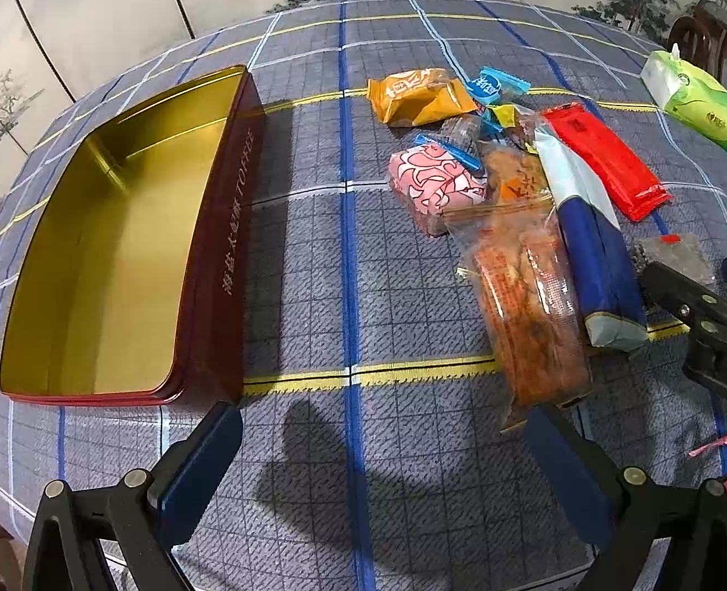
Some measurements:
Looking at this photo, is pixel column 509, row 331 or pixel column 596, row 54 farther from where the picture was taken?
Pixel column 596, row 54.
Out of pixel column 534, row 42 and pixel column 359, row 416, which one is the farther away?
Pixel column 534, row 42.
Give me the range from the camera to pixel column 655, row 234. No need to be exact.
16 centimetres.
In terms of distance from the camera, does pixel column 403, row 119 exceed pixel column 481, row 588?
Yes.
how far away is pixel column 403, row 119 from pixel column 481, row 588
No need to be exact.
27 centimetres.
